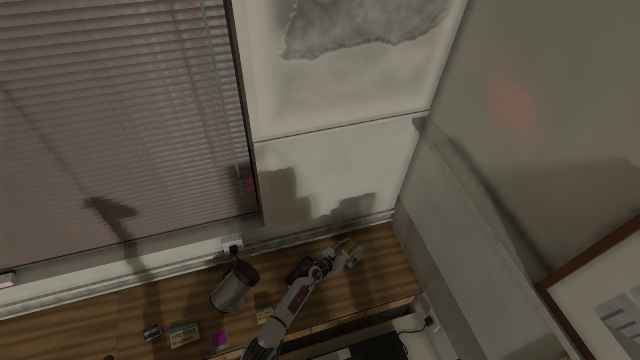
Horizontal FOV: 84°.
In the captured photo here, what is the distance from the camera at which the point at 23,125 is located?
947 millimetres

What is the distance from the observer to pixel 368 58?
3.319 feet

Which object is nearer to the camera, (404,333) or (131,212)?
(131,212)

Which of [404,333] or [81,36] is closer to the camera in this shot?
[81,36]

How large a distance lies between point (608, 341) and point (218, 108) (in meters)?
1.107

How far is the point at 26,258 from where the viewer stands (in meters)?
1.349

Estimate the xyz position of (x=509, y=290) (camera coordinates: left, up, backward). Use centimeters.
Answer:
(-56.2, -32.8, -106.5)

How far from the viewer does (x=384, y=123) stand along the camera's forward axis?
1.265 meters

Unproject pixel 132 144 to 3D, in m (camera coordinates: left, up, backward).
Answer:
(0.572, 0.108, -1.096)

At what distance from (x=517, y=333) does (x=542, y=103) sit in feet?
2.250

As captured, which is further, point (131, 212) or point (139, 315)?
point (139, 315)

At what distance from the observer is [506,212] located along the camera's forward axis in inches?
39.64

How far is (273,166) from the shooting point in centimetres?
126.3

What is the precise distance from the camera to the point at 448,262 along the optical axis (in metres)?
1.371

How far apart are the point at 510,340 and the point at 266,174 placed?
951 millimetres

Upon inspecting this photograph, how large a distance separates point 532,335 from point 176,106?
1.208 metres

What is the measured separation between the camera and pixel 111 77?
922 millimetres

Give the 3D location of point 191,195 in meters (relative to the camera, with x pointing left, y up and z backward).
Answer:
(0.485, -0.058, -1.355)

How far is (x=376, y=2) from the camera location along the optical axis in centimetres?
89.8

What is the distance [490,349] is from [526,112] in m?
0.826

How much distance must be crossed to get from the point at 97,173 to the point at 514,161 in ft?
4.047

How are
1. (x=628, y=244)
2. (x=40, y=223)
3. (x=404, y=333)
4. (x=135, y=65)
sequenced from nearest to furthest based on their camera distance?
(x=628, y=244)
(x=135, y=65)
(x=40, y=223)
(x=404, y=333)

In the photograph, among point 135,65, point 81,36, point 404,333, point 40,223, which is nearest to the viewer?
point 81,36
